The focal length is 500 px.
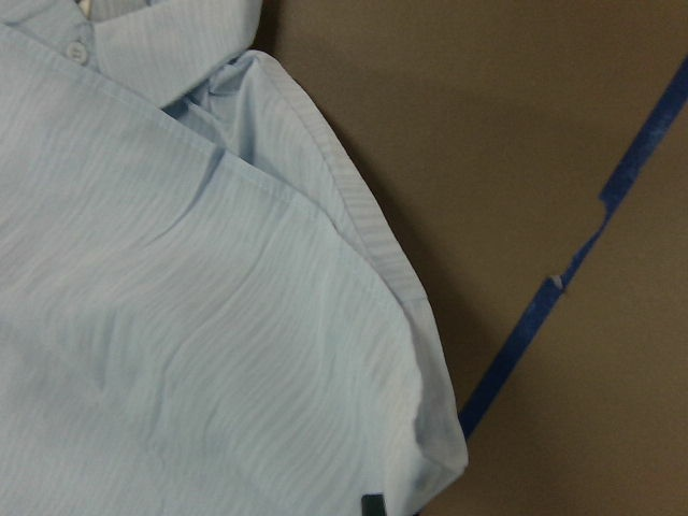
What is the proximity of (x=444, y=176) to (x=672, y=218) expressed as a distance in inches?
4.07

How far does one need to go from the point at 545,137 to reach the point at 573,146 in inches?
0.52

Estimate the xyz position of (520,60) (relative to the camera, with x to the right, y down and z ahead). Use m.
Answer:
(0.083, -0.092, 0.235)

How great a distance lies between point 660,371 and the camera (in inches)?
9.01

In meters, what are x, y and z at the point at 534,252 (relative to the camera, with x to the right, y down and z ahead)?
(0.091, -0.002, 0.238)

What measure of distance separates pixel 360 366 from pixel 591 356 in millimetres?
113

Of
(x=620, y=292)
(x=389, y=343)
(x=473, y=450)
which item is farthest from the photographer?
(x=473, y=450)

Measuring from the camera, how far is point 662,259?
226mm

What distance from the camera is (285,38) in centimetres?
26.0

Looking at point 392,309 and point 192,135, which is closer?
point 392,309

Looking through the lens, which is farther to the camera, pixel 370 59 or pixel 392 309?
pixel 370 59

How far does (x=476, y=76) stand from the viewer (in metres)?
0.24

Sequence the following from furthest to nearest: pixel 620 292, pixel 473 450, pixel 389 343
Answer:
1. pixel 473 450
2. pixel 620 292
3. pixel 389 343

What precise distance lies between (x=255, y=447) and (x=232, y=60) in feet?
0.65

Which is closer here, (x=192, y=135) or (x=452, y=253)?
(x=452, y=253)

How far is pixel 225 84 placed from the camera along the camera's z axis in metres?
0.27

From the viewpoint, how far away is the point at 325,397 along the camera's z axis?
23.2 centimetres

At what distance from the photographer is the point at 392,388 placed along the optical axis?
191 millimetres

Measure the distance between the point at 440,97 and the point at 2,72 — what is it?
256mm

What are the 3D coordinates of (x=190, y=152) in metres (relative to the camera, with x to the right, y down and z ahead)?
(-0.084, -0.057, 0.270)

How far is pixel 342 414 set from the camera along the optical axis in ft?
0.73

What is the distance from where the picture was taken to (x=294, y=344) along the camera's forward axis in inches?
9.75

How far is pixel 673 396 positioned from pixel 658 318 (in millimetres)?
37
